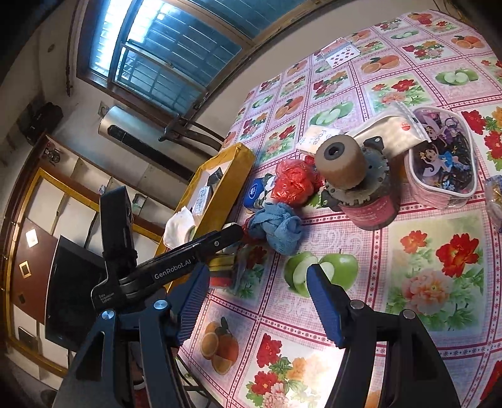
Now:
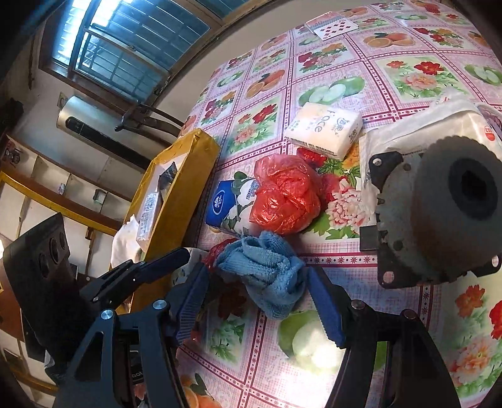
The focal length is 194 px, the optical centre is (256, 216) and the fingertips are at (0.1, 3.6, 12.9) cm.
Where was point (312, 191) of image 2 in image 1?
[308, 179]
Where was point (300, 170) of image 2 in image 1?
[300, 167]
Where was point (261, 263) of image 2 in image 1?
[273, 214]
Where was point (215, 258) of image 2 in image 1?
[248, 222]
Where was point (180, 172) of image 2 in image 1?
[227, 173]
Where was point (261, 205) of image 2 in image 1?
[277, 187]
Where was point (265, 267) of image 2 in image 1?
[275, 215]
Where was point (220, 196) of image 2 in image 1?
[254, 187]
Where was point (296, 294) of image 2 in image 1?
[295, 235]
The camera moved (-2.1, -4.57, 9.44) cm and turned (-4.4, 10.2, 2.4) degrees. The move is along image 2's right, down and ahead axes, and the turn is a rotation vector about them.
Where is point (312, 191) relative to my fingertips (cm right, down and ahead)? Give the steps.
Match in image 1: (308, 179)
Lens distortion: small
Without the rotation = (308, 179) rotated by (4.4, -10.2, -2.4) degrees = (271, 163)
Shift in x = 271 - 312 = -41 px
Pixels from centre = 271 - 256 = 15 px
Depth = (focal length · move right - pixels from centre · move ahead) / shift = (194 · (-2.1) - 15 · 9.44) / (-41) = (-407.4 - 141.6) / (-41) = -549 / (-41) = 13.4 cm
Right of the camera ≈ 4.1 cm
Down from the camera ≈ -1.8 cm
Offset = (right, down, depth) - fingertips = (4.1, -1.8, 13.4) - (0.1, 3.6, 12.9) = (4.0, -5.4, 0.5) cm
Is that point where the fingertips would close? no
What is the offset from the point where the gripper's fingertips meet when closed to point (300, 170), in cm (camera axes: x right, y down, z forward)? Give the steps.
Match in image 1: (300, 167)
Lens distortion: small
Without the rotation = (300, 167) rotated by (4.4, -10.2, -2.4) degrees = (263, 151)
Shift in x = 263 - 300 = -37 px
Pixels from centre = 263 - 256 = 7 px
Depth = (focal length · move right - pixels from centre · move ahead) / shift = (194 · (-2.1) - 7 · 9.44) / (-37) = (-407.4 - 66.08) / (-37) = -473.48 / (-37) = 12.8 cm
Right of the camera = (x - centre x) · depth / focal length = (300 - 256) · 12.8 / 194 = 2.9 cm
Down from the camera = (y - centre y) · depth / focal length = (170 - 216) · 12.8 / 194 = -3.0 cm
Offset = (right, down, depth) - fingertips = (2.9, -3.0, 12.8) - (0.1, 3.6, 12.9) = (2.8, -6.6, -0.1) cm
Is that point where the fingertips would close? no
